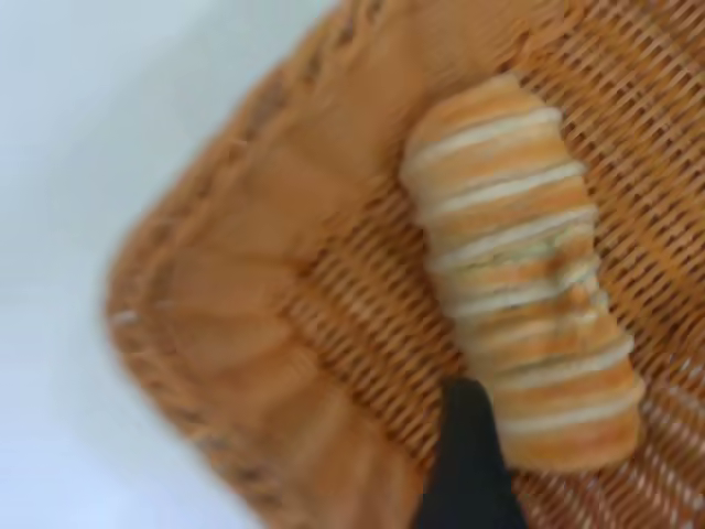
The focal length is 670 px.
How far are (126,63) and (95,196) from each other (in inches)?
2.14

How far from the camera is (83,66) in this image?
0.269m

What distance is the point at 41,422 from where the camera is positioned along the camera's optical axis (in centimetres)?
26.3

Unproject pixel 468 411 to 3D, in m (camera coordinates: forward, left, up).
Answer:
(0.110, -0.018, -0.023)

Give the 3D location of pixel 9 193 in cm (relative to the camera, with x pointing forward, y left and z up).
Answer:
(26.5, 13.6, 3.1)

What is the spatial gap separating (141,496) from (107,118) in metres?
0.148

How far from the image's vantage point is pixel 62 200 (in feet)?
0.873

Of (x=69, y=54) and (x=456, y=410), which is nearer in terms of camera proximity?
(x=456, y=410)

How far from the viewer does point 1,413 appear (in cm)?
26.2

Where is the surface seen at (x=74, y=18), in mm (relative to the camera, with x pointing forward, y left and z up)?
(271, 114, 101)

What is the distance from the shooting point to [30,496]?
10.30 inches

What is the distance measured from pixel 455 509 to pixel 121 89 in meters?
0.236

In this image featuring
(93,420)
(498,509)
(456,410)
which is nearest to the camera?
(498,509)

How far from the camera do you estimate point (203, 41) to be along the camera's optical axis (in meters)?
0.272

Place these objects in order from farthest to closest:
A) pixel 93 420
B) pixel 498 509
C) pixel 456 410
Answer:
pixel 93 420, pixel 456 410, pixel 498 509

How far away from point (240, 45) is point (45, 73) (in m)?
0.077

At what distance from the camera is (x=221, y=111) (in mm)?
270

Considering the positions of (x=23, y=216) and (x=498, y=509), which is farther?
(x=23, y=216)

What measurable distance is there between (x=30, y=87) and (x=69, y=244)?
6.4 centimetres

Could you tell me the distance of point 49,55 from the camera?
0.883ft

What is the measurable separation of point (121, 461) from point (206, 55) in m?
0.163

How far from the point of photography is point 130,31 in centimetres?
27.1
